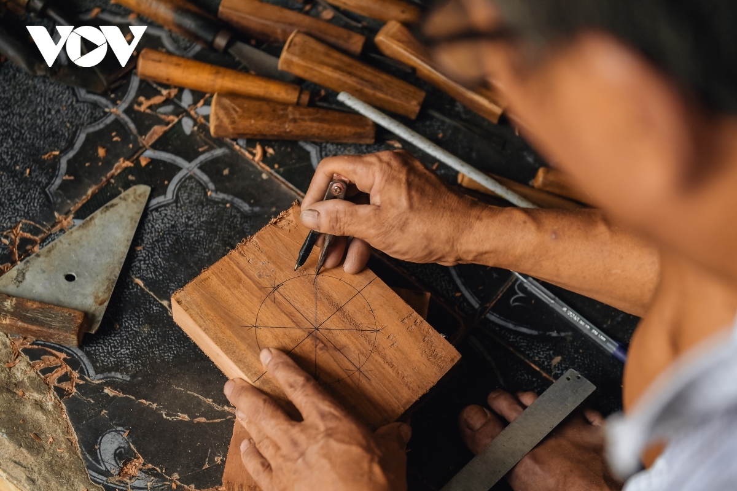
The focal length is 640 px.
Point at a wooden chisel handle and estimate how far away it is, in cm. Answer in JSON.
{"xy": [214, 78], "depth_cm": 53.9}
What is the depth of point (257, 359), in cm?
40.2
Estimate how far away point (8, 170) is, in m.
0.529
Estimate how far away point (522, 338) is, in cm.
51.0
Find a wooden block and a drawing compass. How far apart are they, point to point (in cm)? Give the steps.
Wooden block: at (313, 325), depth ≈ 41.4 cm
Drawing compass: at (314, 235), depth ≈ 42.3 cm
Difference in the image plane ≈ 5.8 cm
Depth difference = 42.3 - 41.4 = 0.9 cm
Distance = sqrt(difference in the image plane^2 + depth difference^2) = sqrt(5.8^2 + 0.9^2) = 5.9 cm
